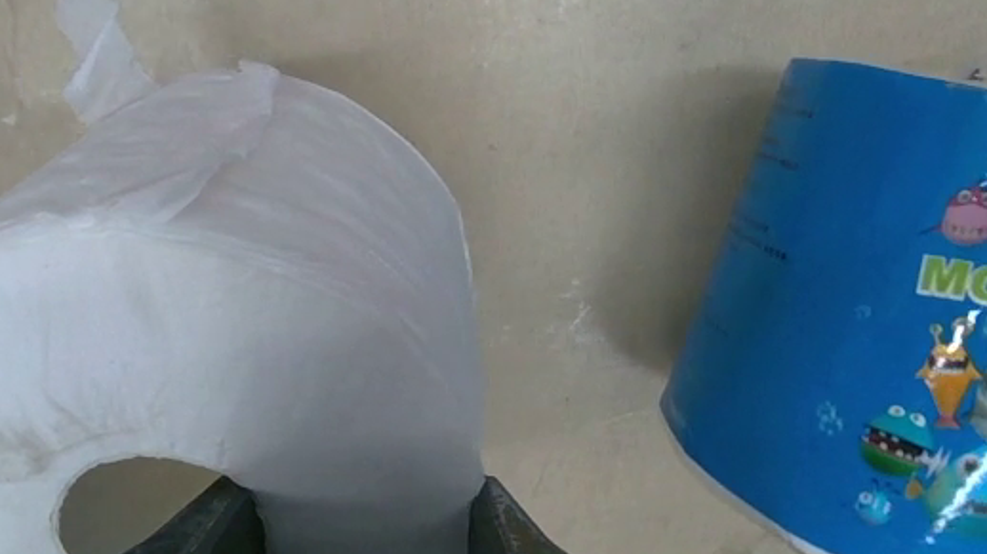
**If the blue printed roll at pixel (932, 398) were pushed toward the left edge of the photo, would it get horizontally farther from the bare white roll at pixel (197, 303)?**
no

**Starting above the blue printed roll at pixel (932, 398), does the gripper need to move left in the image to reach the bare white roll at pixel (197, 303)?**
yes

